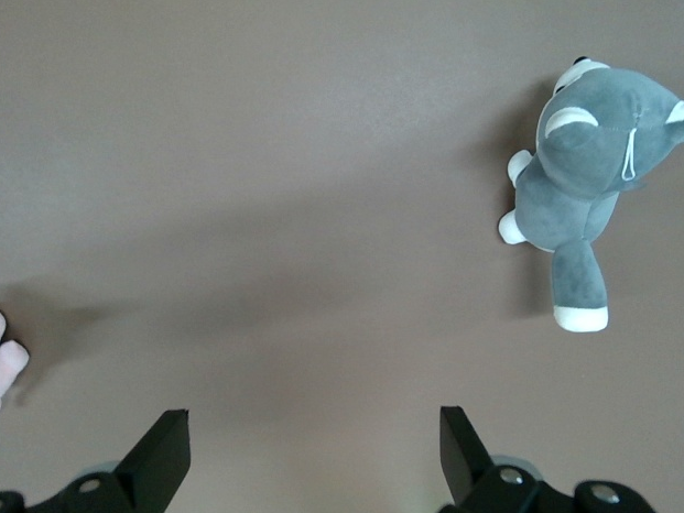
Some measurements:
Input: The surface at (650, 242) and the grey-and-white husky plush near (588, 168): distance?
Output: About 24.0 cm
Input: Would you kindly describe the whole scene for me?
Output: A grey-and-white plush toy lies on a plain, greyish-beige surface at the upper right. Part of a pale pink, soft-looking object shows at the left edge, and two black gripper fingers reach in from the bottom. Soft shadows fall across the mostly empty surface.
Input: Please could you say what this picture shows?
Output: It shows a robot-style gripper's view of a plain surface with a grey-and-white stuffed animal on it and a partly visible pale pink object at the left edge.
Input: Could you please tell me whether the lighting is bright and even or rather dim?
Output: Rather dim, with soft shadows.
